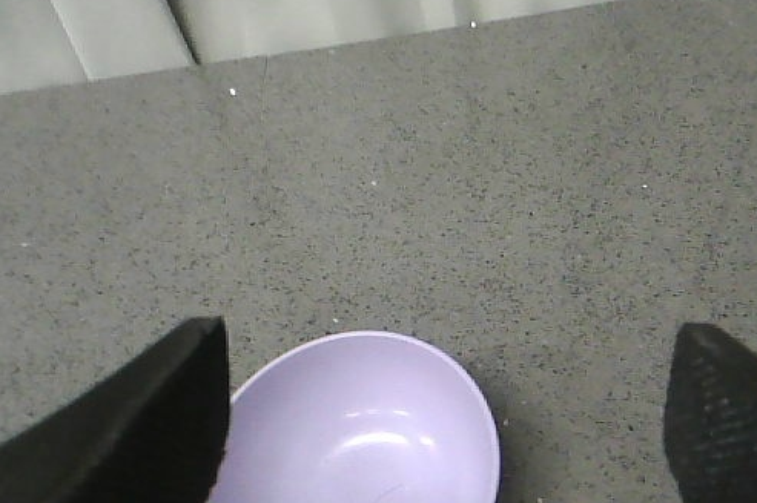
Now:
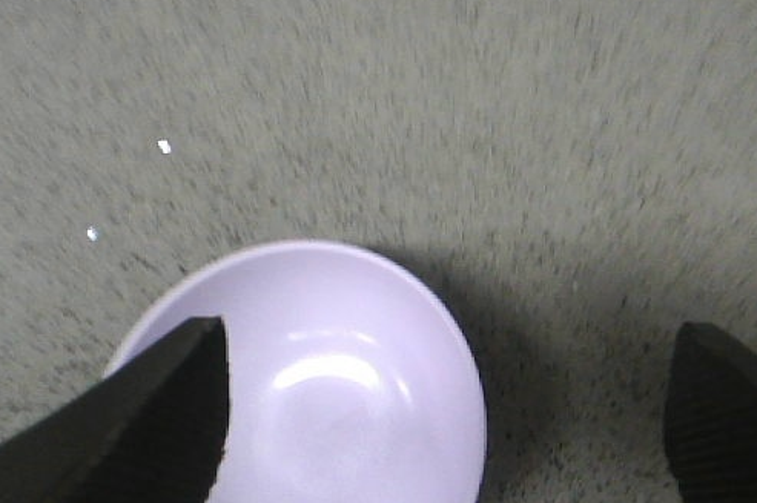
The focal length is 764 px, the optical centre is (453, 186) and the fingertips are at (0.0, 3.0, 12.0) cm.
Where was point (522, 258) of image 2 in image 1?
[527, 364]
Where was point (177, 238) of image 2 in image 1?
[251, 363]
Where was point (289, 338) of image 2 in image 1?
[344, 415]
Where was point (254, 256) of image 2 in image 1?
[314, 345]
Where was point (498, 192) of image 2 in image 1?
[505, 316]
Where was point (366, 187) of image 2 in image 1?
[401, 318]
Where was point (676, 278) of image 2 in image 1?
[650, 374]
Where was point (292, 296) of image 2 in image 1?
[346, 380]
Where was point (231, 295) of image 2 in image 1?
[297, 378]
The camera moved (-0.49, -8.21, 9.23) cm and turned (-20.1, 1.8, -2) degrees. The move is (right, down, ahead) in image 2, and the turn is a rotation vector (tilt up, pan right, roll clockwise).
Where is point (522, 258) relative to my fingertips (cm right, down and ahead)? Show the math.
Match in image 1: (527, 364)
Lens distortion: small
With the camera's turn undone = (527, 364) rotated by (20.1, -1.8, 2) degrees = (500, 94)
Disparity in y = 94 − 258 = -164 px
Pixels from centre = 94 − 186 = -92 px
Depth = (focal length × move down − pixels from centre × move ahead) ÷ disparity = (764 × (-8.21) − (-92) × 9.23) ÷ (-164) = (-6272.44 − (-849.16)) ÷ (-164) = -5423.28 ÷ (-164) = 33.1 cm
Right of the camera = (x − centre x) × depth ÷ focal length = (522 − 453) × 33.1 ÷ 764 = 3.0 cm
Down from the camera = (y − centre y) × depth ÷ focal length = (258 − 186) × 33.1 ÷ 764 = 3.1 cm
Offset = (right, down, depth) − fingertips = (3.0, 3.1, 33.1) − (0.0, 3.0, 12.0) = (3.0, 0.1, 21.1) cm
Would closing now pinch that exact spot? no
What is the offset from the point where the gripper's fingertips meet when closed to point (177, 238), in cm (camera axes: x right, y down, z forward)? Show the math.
Match in image 1: (251, 363)
Lens distortion: small
With the camera's turn undone = (251, 363) rotated by (20.1, -1.8, 2) degrees = (227, 84)
Disparity in y = 84 − 238 = -154 px
Pixels from centre = 84 − 186 = -102 px
Depth = (focal length × move down − pixels from centre × move ahead) ÷ disparity = (764 × (-8.21) − (-102) × 9.23) ÷ (-154) = (-6272.44 − (-941.46)) ÷ (-154) = -5330.98 ÷ (-154) = 34.6 cm
Right of the camera = (x − centre x) × depth ÷ focal length = (177 − 453) × 34.6 ÷ 764 = -12.5 cm
Down from the camera = (y − centre y) × depth ÷ focal length = (238 − 186) × 34.6 ÷ 764 = 2.4 cm
Offset = (right, down, depth) − fingertips = (-12.5, 2.4, 34.6) − (0.0, 3.0, 12.0) = (-12.5, -0.6, 22.6) cm
Would closing now pinch that exact spot? no
